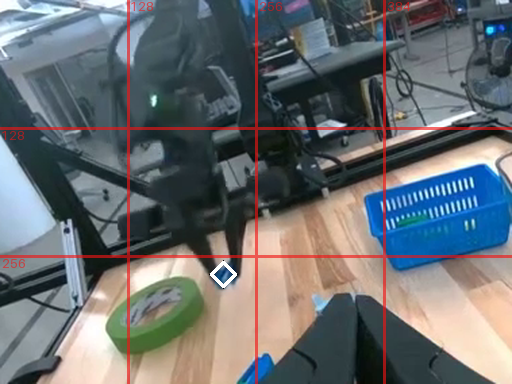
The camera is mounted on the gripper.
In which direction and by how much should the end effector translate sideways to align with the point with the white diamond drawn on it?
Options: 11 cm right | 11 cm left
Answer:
11 cm left
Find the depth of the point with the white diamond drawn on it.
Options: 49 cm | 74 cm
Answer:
49 cm
